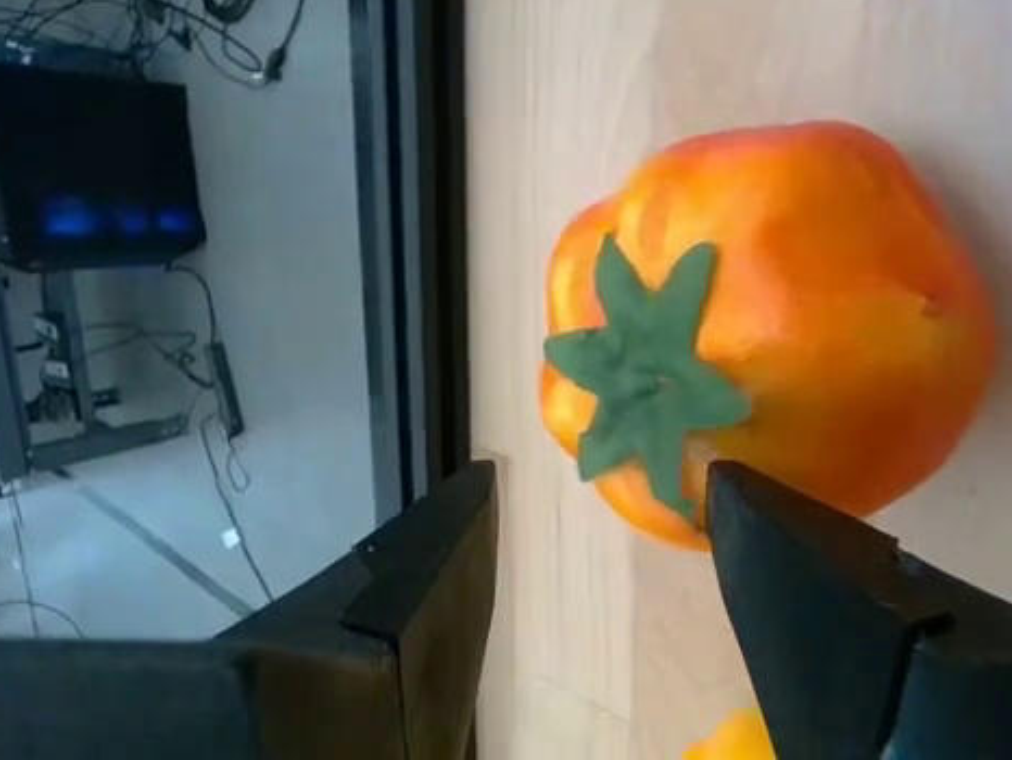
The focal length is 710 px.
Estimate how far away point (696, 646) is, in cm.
19.3
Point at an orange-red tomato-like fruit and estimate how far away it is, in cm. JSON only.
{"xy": [850, 333], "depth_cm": 10.6}
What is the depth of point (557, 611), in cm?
22.5
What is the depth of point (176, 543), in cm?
261.8
